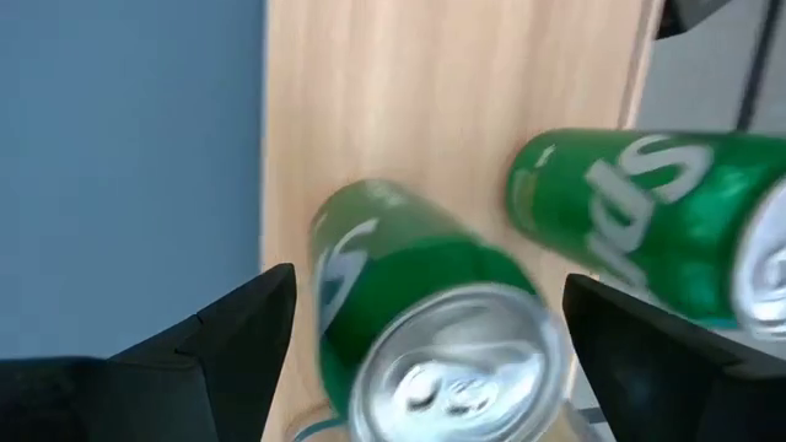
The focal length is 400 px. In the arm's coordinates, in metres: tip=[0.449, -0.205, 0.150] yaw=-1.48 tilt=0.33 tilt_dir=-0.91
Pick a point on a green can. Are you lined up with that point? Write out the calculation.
Green can: at (430, 324)
Going straight down, the gripper lands at: (434, 288)
Gap right in the image ≈ -0.006 m
Gap up in the image ≈ -0.003 m
Image right, in the arm's axes = (cos(yaw), sin(yaw)) = (cos(-1.48), sin(-1.48)) = (0.091, -0.996)
Image up, in the arm's axes = (-sin(yaw), cos(yaw)) = (0.996, 0.091)
Move = gap right × image right + gap up × image up = -0.006 × (0.091, -0.996) + (-0.003) × (0.996, 0.091) = (-0.004, 0.006) m
Goal = tip + move = (0.449, -0.205) + (-0.004, 0.006) = (0.445, -0.199) m
Length of the move = √((-0.004)² + 0.006²) = 0.007 m
Lined up (within 0.02 m)? 0.007 < 0.02, so yes
